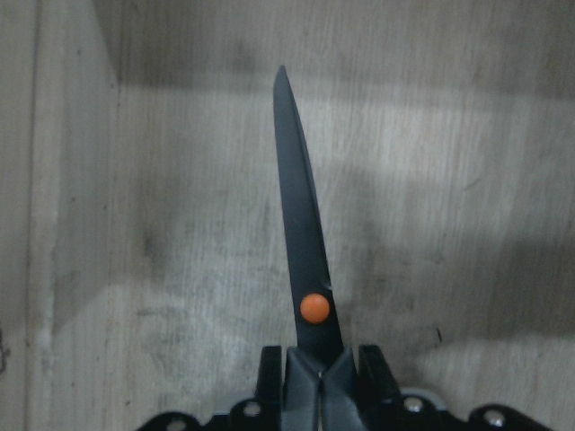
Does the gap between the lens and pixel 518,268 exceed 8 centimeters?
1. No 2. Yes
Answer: 2
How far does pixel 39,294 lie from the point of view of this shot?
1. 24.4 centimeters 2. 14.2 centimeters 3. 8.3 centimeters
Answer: 2
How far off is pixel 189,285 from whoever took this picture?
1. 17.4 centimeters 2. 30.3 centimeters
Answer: 1
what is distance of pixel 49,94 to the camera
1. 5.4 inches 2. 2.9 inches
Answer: 1
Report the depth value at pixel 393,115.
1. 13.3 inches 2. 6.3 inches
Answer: 2
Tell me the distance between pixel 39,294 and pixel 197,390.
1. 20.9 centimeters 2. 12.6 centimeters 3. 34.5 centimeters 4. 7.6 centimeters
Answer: 4
